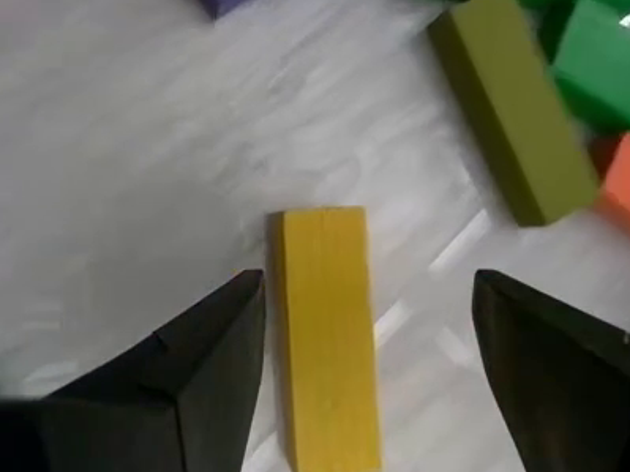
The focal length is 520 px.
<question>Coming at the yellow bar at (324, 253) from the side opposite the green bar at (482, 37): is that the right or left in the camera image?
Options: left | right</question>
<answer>left</answer>
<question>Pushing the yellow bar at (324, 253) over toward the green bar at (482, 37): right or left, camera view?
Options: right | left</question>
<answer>right</answer>
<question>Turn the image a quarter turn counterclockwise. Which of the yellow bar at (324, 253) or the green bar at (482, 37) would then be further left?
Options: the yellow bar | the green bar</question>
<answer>the green bar</answer>
